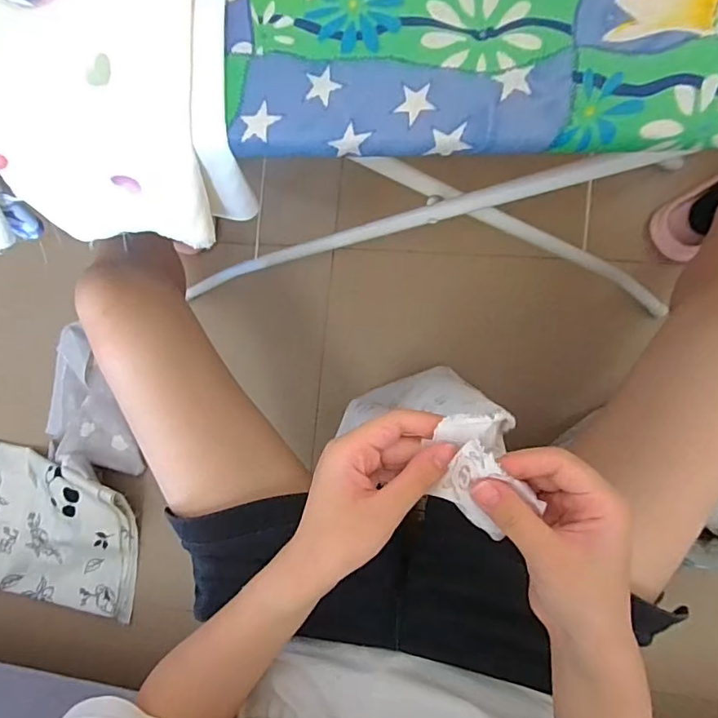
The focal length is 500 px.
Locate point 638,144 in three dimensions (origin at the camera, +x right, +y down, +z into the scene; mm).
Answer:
(133, -100, 270)

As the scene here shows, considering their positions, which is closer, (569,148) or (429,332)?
(569,148)

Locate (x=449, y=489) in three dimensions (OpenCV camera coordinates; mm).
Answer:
(50, 75, 281)

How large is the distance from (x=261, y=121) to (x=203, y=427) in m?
0.256

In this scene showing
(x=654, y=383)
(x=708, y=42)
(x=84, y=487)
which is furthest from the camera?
(x=84, y=487)

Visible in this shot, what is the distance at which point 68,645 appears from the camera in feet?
2.493

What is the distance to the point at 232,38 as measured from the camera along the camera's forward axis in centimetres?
28.8

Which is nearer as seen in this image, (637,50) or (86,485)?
(637,50)

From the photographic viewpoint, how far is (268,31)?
0.943 feet

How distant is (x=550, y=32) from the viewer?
27.3cm

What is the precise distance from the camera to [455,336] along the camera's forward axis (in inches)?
32.35

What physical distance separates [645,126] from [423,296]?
21.89 inches

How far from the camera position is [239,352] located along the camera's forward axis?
0.790 m

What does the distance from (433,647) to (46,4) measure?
47.1 centimetres

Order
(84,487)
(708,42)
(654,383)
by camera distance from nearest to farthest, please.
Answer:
1. (708,42)
2. (654,383)
3. (84,487)

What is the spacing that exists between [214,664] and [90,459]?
23.04 inches

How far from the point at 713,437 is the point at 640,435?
0.046 m

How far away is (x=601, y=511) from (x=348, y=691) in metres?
0.219

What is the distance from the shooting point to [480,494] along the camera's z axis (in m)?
0.264

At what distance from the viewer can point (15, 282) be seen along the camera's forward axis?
2.979 ft

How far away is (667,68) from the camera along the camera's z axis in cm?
26.6

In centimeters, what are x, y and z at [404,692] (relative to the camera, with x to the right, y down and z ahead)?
(3.2, 23.8, 33.4)

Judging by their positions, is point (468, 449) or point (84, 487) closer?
point (468, 449)
